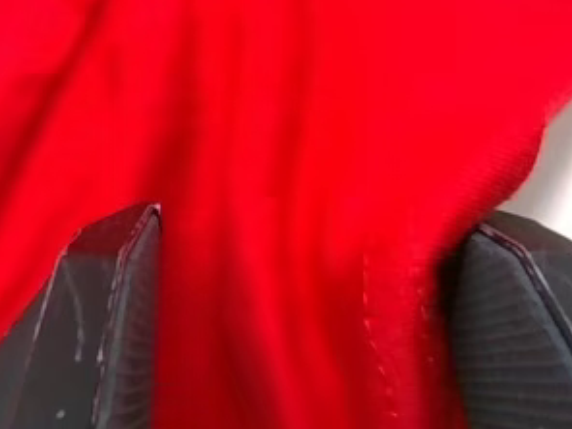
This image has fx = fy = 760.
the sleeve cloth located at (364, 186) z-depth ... 9.3 cm.
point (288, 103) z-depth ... 10.4 cm.
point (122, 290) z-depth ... 7.2 cm.
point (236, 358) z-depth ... 9.4 cm.
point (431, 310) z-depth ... 8.3 cm.
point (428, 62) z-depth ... 10.0 cm.
